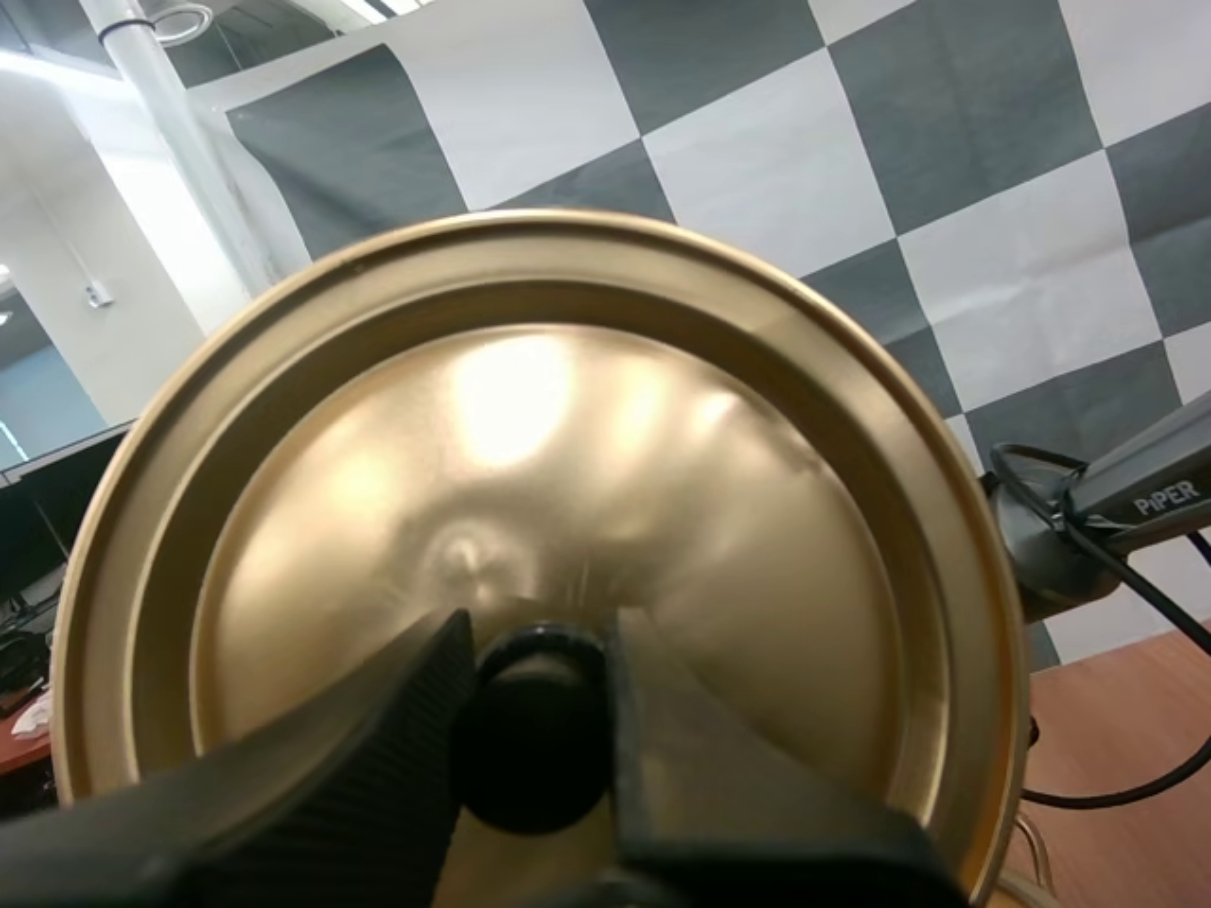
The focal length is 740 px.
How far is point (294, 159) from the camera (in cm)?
62.1
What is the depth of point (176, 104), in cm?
59.5
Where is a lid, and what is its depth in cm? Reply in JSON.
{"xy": [519, 417], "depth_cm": 14.6}
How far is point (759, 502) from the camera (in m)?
0.145
